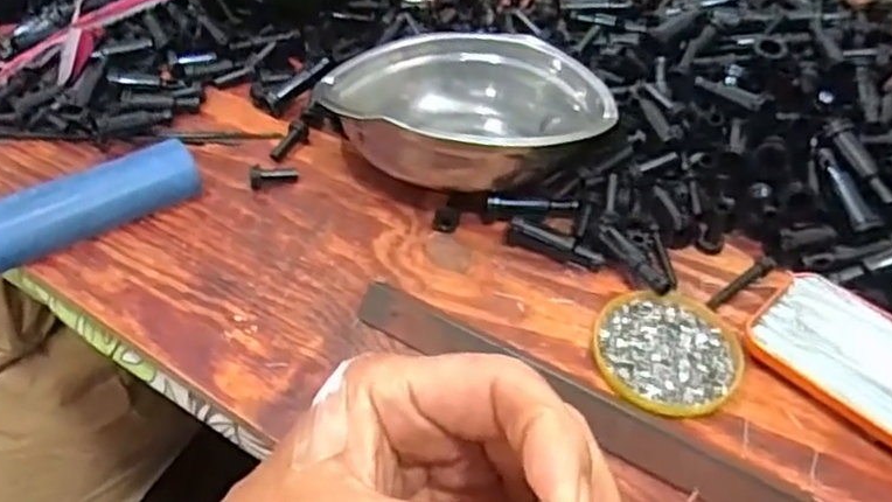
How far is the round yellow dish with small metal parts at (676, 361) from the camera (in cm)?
48.8
